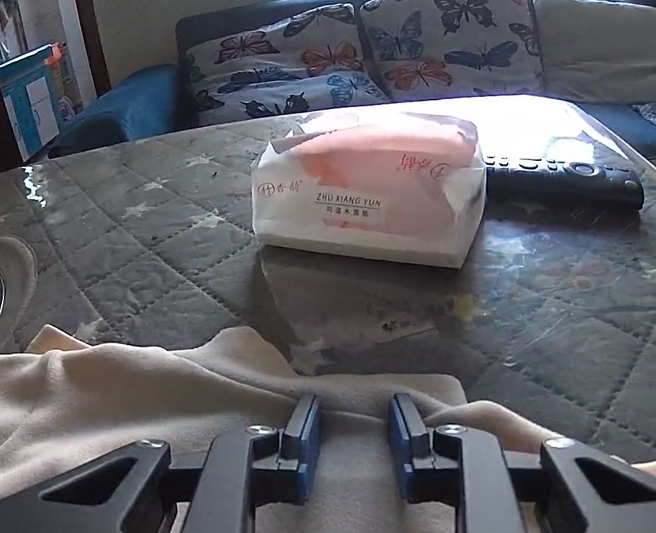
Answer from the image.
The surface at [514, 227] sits 0.285 m from the camera.
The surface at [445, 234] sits 0.243 m from the camera.
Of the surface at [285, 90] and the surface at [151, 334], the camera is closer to the surface at [151, 334].
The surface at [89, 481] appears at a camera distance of 0.071 m.
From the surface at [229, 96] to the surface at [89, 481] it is 1.591 m.
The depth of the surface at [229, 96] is 1.525 m.
